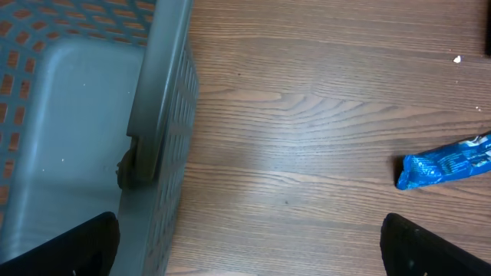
Question: Could you tell me how far to the left or right the grey basket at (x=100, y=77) is from the fingers?
Answer: That's 231 millimetres left.

Question: What forward advance puts the fingertips level with the grey basket?
Answer: It's 318 millimetres.

Question: How far is the blue packet displaced sideways from the gripper fingers?
Answer: Estimate: 323 millimetres right.

Question: How deep is the blue packet relative to the fingertips, in the gripper's pointing direction?
Answer: About 254 millimetres.

